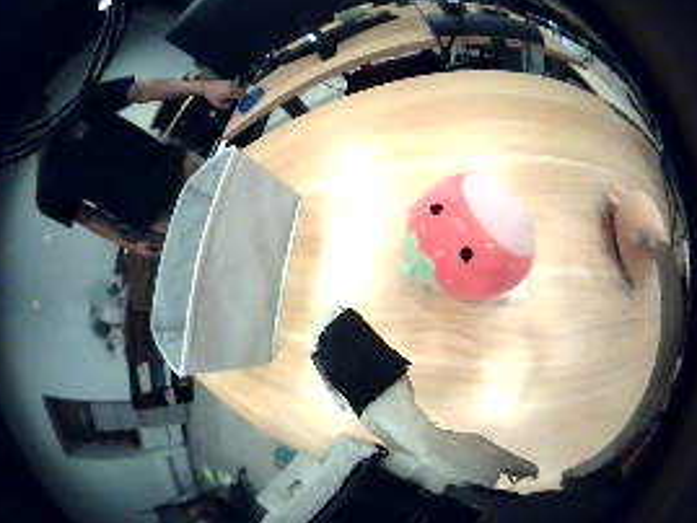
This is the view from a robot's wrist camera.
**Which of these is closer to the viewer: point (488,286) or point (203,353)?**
point (488,286)

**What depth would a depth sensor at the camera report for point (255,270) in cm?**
27.5 centimeters

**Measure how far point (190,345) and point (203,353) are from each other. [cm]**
2.4 centimeters

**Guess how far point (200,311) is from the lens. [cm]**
19.4 centimeters

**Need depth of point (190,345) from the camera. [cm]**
17.7 centimeters

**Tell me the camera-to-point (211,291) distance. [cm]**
20.9 centimeters

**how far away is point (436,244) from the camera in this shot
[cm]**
16.3 centimeters

